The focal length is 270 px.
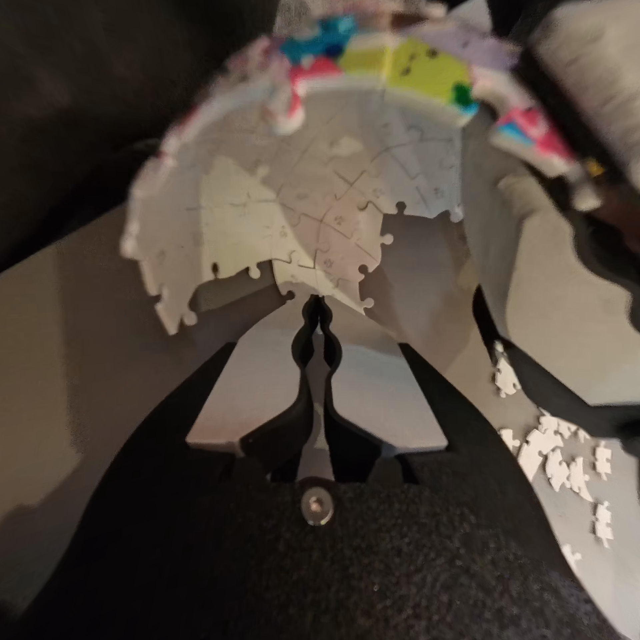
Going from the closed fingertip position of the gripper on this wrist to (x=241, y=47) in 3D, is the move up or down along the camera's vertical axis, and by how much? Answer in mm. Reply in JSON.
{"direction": "up", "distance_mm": 117}

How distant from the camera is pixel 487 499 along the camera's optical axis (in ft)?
0.177

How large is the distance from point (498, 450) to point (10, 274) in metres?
0.166

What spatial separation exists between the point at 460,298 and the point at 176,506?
0.220m

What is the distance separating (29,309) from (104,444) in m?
0.058

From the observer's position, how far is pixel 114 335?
0.364 feet

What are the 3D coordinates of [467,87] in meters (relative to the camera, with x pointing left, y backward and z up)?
(-0.020, -0.037, 0.032)

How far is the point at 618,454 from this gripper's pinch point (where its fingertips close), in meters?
0.409

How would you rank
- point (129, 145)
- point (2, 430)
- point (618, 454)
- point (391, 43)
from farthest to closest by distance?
1. point (618, 454)
2. point (129, 145)
3. point (2, 430)
4. point (391, 43)

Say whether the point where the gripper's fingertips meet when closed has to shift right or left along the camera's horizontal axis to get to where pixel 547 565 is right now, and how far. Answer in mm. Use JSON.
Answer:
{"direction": "right", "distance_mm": 39}

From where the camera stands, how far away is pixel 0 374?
0.311 feet

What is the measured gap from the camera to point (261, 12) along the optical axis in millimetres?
124

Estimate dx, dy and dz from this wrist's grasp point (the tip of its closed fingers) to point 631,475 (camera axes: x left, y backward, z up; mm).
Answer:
(-363, -169, -191)

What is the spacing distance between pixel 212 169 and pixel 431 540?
10.6 centimetres

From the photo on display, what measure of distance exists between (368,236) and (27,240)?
0.145m

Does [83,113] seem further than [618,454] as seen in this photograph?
No

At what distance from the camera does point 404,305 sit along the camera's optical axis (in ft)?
0.607

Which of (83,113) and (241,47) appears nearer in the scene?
(83,113)

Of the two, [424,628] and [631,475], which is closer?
[424,628]

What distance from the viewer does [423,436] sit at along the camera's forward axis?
0.214 feet

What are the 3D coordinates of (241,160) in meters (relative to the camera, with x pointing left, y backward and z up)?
(0.026, -0.090, 0.053)

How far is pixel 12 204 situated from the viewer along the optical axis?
9.2 cm

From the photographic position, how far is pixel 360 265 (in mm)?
155

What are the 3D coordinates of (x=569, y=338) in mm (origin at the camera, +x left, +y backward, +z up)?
(-58, -62, -4)

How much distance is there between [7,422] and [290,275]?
0.122m

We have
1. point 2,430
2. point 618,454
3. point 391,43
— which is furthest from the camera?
point 618,454

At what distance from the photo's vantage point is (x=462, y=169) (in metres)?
0.051
